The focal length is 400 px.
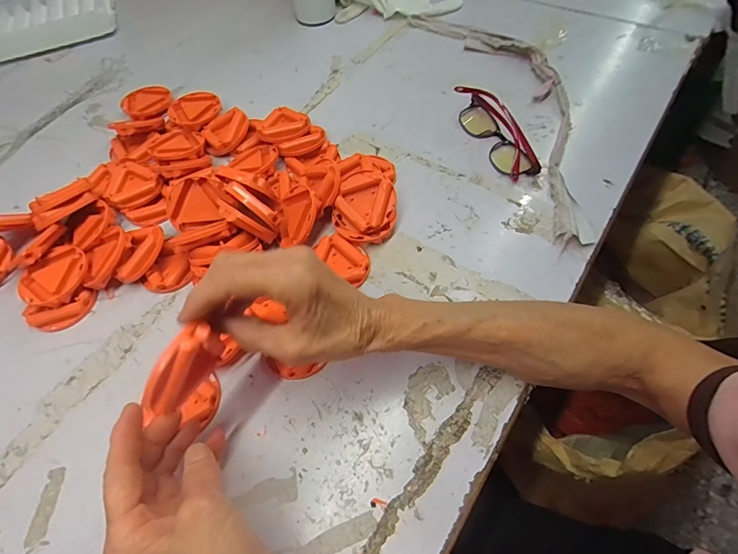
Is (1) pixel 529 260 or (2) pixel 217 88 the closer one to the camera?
(1) pixel 529 260

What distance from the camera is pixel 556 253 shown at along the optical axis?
378 millimetres

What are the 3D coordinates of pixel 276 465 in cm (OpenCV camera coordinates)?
(-7.0, 14.2, 30.0)

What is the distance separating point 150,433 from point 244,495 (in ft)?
0.27

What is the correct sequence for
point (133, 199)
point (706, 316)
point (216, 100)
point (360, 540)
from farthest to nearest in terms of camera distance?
point (706, 316), point (216, 100), point (133, 199), point (360, 540)

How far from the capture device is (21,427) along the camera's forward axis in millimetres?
332

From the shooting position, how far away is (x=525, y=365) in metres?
0.29

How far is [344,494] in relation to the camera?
0.943 feet

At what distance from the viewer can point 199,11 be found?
0.68m

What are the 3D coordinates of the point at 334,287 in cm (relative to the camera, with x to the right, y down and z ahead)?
(-2.1, 0.7, 24.6)

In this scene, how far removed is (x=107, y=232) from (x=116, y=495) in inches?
11.16

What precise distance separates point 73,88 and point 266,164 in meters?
0.39

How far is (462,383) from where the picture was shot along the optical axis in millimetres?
322

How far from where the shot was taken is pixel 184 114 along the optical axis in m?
0.50

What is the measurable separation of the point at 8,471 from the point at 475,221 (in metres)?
0.46

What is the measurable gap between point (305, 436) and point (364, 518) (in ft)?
0.23

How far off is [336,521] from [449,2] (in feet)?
2.32

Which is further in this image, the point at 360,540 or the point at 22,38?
the point at 22,38

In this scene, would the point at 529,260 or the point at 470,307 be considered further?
the point at 529,260

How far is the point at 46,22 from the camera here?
64.6 cm

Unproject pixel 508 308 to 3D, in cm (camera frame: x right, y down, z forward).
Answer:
(10.3, 2.3, 29.3)

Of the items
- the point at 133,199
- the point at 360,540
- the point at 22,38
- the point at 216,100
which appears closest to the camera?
the point at 360,540

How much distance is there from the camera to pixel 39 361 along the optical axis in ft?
1.19
